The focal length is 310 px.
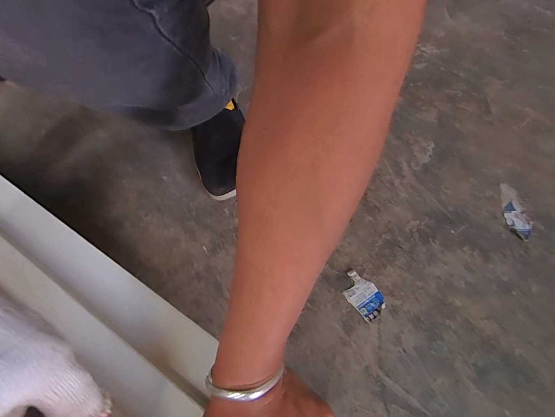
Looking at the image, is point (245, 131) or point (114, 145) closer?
point (245, 131)

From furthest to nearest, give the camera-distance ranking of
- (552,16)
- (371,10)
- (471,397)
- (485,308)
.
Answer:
(552,16) → (485,308) → (471,397) → (371,10)

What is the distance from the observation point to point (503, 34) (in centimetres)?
69.9

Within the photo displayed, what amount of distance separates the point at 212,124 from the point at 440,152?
1.329ft

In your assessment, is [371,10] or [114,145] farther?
[114,145]

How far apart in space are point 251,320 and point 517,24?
2.951ft

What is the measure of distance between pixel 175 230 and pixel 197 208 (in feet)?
0.16

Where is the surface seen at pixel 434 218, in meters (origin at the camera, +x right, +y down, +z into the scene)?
(0.255, 0.016, 0.498)

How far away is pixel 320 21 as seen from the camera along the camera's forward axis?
13.9cm

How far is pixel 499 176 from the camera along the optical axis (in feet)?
1.77

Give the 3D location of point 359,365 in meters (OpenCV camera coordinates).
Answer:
(0.108, 0.206, 0.403)

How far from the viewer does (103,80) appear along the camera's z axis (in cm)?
19.0

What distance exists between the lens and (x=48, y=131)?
0.56 meters

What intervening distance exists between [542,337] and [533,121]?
0.42m

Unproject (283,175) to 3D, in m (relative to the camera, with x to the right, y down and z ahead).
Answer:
(0.003, -0.018, 0.168)

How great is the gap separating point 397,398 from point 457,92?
1.888 ft

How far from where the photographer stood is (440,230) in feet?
1.60

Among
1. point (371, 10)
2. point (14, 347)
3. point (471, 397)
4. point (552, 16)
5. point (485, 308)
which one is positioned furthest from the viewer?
point (552, 16)

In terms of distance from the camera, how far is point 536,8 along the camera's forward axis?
29.02 inches

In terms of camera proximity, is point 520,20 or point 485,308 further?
point 520,20

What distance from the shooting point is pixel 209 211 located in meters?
0.50

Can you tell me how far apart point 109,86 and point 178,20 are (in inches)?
2.76

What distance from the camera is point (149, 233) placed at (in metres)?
0.47
